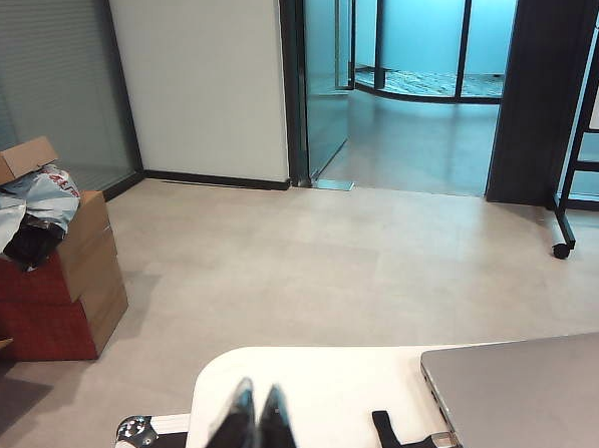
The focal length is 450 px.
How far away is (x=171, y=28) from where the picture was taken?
240.6 cm

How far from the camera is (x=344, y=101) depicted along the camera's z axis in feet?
10.151

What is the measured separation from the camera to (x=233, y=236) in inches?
84.63

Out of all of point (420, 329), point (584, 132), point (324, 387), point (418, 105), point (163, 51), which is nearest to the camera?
point (324, 387)

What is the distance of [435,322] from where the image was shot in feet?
5.015

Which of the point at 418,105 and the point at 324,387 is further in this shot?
the point at 418,105

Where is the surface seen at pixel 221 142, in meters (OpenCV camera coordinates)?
(-0.452, -0.470, 2.637)

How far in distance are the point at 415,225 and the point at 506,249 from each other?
40.9 cm

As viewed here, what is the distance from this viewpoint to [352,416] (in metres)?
0.378

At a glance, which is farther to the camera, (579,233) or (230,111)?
(230,111)

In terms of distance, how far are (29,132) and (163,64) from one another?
0.787 m

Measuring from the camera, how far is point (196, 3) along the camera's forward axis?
230.3cm

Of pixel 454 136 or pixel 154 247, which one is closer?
pixel 154 247

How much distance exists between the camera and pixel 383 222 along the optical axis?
7.211 feet

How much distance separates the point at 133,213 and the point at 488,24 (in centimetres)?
219.1

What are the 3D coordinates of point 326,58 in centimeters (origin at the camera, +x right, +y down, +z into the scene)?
(16.0, -98.0, 269.8)

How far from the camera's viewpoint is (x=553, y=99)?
203.9cm

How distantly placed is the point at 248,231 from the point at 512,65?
4.656ft

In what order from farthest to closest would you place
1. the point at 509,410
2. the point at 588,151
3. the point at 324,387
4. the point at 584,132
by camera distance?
the point at 588,151, the point at 584,132, the point at 324,387, the point at 509,410

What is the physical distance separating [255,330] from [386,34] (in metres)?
1.964

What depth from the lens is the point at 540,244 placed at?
76.93 inches

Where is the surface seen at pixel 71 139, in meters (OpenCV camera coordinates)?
(-1.160, -0.430, 2.345)

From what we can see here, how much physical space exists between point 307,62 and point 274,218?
2.741 feet
